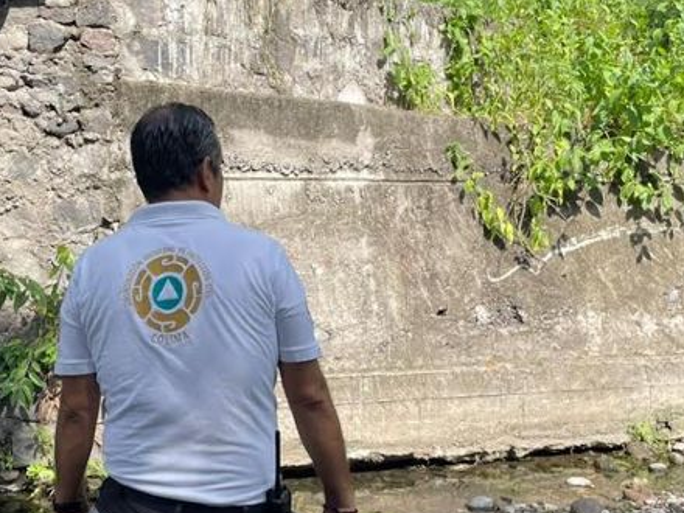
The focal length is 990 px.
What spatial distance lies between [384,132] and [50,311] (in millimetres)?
2317

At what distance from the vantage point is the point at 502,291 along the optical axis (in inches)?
250

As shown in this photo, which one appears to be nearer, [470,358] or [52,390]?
[52,390]

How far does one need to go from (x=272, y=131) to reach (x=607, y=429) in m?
2.85

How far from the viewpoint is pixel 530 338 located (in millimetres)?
6378

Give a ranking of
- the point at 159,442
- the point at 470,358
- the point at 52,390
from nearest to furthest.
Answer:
the point at 159,442, the point at 52,390, the point at 470,358

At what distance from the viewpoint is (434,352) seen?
20.2 feet

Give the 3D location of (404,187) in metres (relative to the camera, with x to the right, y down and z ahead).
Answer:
(0.38, -0.43, 6.26)

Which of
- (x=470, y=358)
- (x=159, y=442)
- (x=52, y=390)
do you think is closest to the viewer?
(x=159, y=442)

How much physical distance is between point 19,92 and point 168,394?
3.83m

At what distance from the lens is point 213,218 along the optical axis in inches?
85.2

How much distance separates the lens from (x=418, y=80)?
22.1 ft

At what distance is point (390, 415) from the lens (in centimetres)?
603

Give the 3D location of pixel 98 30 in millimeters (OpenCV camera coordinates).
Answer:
(-1361, -1264, 5507)

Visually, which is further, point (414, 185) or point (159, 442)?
point (414, 185)

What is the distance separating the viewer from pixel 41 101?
5433 mm

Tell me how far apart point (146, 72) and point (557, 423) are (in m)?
3.33

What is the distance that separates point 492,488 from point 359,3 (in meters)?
3.20

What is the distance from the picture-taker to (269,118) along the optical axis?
587 cm

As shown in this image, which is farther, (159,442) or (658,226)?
(658,226)

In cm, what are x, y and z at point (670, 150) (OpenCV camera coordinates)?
(211, -68, 673)

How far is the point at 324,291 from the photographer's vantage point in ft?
19.6

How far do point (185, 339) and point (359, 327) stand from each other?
399 cm
